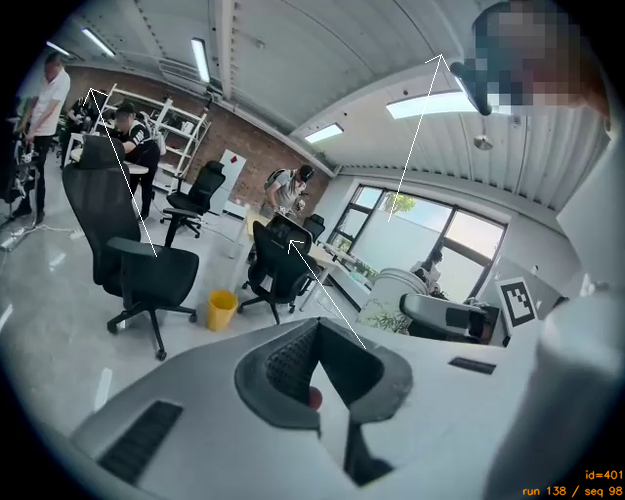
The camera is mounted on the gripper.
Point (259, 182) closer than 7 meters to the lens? yes
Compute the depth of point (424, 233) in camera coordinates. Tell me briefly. Depth: 2.42 meters.
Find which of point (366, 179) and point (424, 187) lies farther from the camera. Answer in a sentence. It would be point (366, 179).
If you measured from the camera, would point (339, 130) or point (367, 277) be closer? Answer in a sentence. Point (339, 130) is in front.
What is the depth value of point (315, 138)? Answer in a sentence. It's 2.67 meters away.
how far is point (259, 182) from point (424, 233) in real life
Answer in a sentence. It comes to 4.30 meters.
